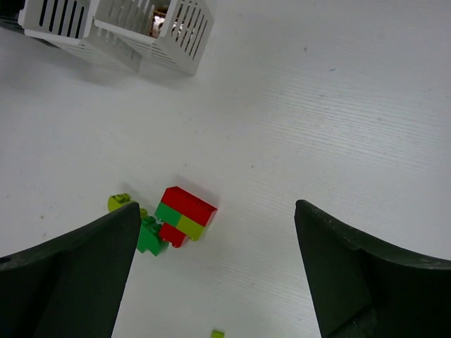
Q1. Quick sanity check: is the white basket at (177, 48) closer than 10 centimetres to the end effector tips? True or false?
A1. False.

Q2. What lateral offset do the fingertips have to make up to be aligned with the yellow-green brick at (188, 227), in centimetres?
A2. Roughly 4.0 centimetres to the left.

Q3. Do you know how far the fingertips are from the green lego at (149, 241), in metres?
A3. The gap is 0.226 metres.

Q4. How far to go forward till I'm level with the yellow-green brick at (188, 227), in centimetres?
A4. About 8.2 centimetres, forward only.

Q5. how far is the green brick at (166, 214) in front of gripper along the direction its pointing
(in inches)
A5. 3.8 inches ahead.

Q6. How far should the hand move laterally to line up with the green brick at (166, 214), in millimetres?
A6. Close to 68 millimetres to the left.

